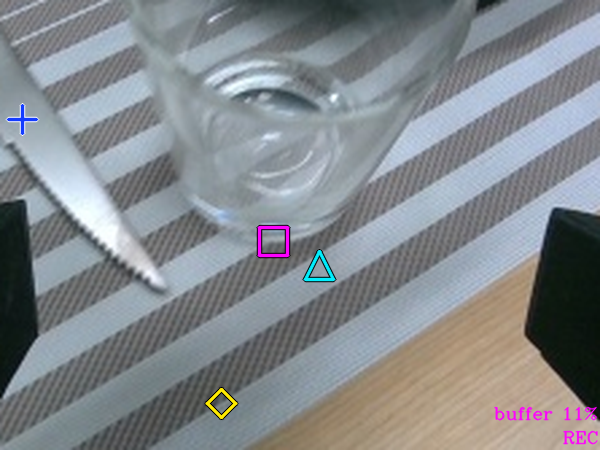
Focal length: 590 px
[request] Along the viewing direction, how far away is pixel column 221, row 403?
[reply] About 7 in
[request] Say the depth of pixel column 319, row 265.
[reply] About 7 in
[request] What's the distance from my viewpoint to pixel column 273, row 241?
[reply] About 7 in
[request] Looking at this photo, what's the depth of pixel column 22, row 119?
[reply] About 8 in
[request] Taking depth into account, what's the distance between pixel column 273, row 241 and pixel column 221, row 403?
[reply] About 2 in
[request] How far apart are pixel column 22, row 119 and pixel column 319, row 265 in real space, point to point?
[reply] About 4 in
